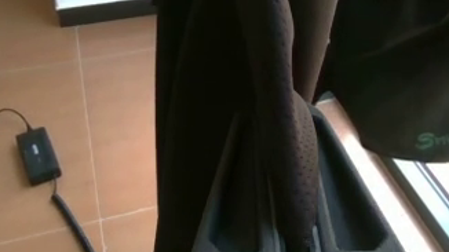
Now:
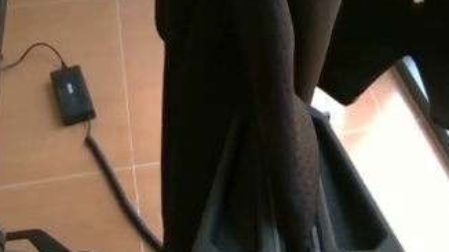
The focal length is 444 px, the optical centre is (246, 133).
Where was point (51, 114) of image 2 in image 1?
[17, 176]
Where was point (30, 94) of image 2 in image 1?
out of view
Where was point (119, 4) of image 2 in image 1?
[81, 68]
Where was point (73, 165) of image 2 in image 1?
[40, 223]
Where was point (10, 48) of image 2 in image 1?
out of view
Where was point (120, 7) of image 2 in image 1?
[83, 70]
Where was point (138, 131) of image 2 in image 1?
[104, 185]
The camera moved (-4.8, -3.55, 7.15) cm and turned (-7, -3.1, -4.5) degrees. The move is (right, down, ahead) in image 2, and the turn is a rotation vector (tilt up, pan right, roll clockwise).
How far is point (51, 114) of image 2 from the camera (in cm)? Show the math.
Same point in image 1: (17, 176)
Lens distortion: small
Corrected for the turn = (17, 176) rotated by (7, 3.1, 4.5) degrees = (47, 105)
Shift in y = 105 - 114 = -9 px, too small to triangulate
Estimated depth ≈ 140.3 cm
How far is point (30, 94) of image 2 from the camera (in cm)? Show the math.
Same point in image 1: out of view, so can't triangulate
Estimated depth ≈ 144.7 cm
